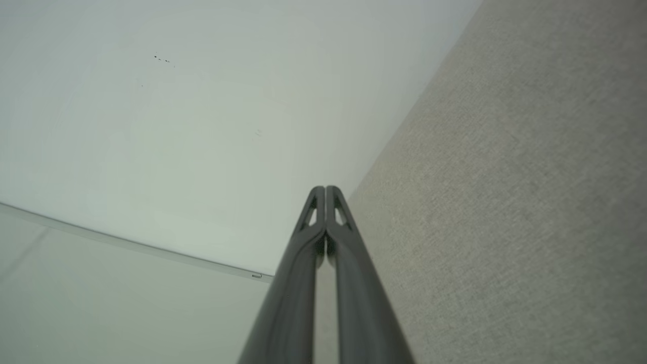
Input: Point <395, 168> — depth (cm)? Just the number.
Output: 36.5
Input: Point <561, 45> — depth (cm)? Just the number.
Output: 17.5
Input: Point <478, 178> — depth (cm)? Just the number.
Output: 20.8
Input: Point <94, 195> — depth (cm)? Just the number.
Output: 80.8
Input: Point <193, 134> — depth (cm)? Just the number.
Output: 65.2
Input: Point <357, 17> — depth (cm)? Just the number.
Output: 48.0
